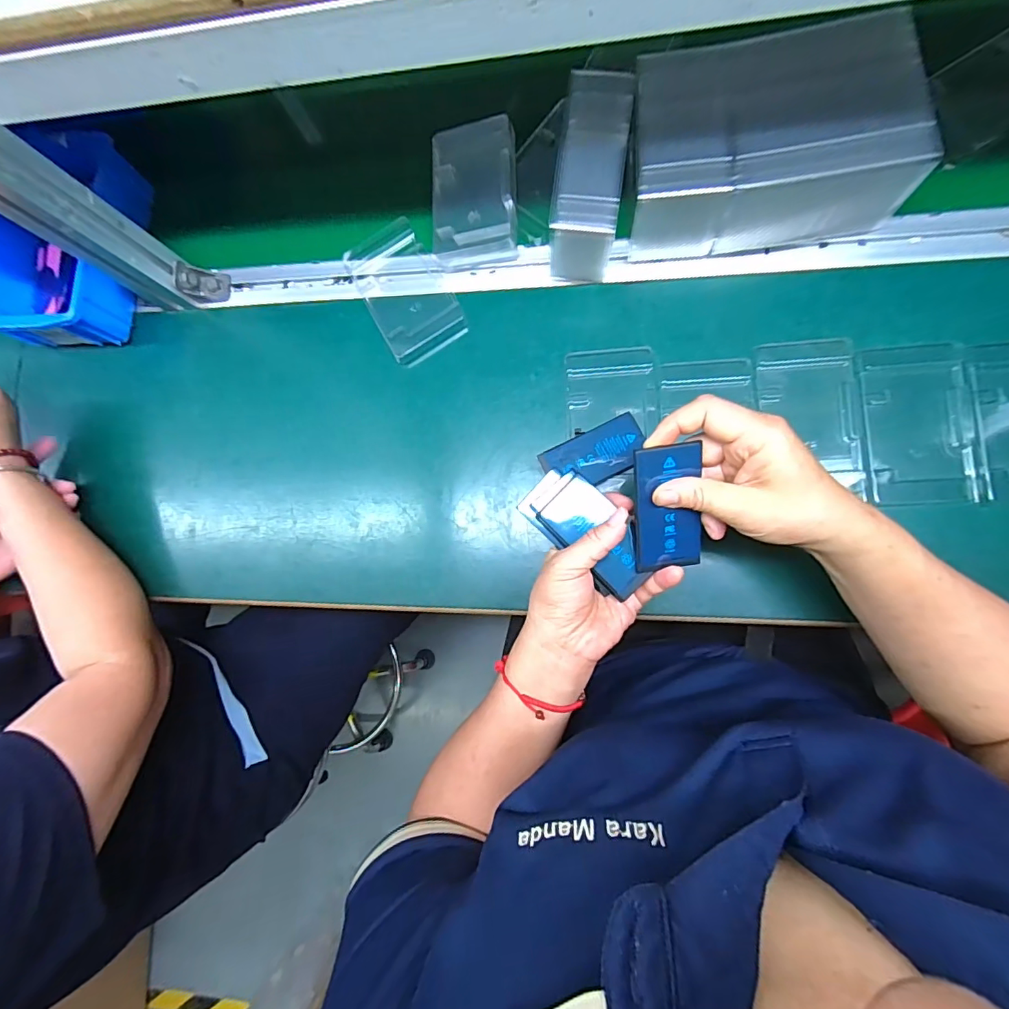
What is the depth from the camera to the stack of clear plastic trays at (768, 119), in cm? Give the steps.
Edge pixels: (635, 170), (935, 113)
True size across the view ~ 23.9 cm
Apparent size = sqrt((935 - 635)**2 + (170 - 113)**2) = 305 px
Focal length ~ 480 px
Depth = focal length * true size / apparent size = 480 * 23.9 / 305 = 37.6 cm
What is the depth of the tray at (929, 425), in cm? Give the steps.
Edge pixels: (912, 345), (930, 503)
True size across the view ~ 12.8 cm
Apparent size = sqrt((930 - 912)**2 + (503 - 345)**2) = 159 px
Depth = focal length * true size / apparent size = 480 * 12.8 / 159 = 38.6 cm
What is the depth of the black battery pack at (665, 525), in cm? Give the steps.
Edge pixels: (667, 446), (667, 567)
True size across the view ~ 8.1 cm
Apparent size = 567 - 446 = 121 px
Depth = focal length * true size / apparent size = 480 * 8.1 / 121 = 32.1 cm
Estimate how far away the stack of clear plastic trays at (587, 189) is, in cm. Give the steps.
Edge pixels: (604, 70), (575, 282)
True size across the view ~ 18.0 cm
Apparent size = sqrt((604 - 575)**2 + (282 - 70)**2) = 214 px
Depth = focal length * true size / apparent size = 480 * 18.0 / 214 = 40.4 cm
